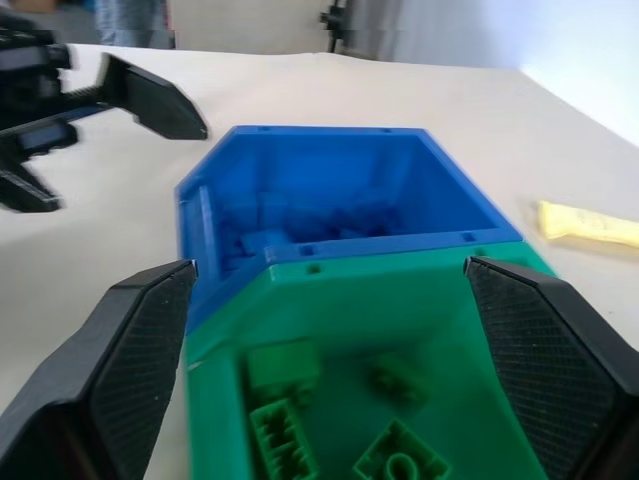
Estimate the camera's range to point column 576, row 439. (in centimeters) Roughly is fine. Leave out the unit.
6

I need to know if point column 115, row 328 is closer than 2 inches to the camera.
No

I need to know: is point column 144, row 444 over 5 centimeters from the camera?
Yes

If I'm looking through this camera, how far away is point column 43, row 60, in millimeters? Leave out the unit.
186

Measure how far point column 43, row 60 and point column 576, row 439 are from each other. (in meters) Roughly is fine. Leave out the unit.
0.24

